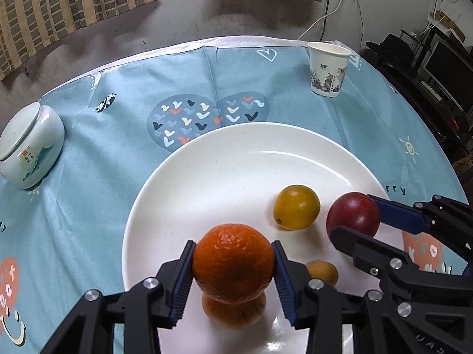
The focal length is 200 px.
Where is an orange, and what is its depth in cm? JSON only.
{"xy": [233, 257], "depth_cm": 9.2}
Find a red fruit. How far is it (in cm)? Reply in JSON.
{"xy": [353, 210], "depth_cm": 11.3}
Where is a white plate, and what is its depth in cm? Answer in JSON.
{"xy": [229, 175], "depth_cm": 20.0}
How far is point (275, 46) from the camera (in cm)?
35.1
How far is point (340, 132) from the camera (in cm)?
24.4
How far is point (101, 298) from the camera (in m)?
0.061
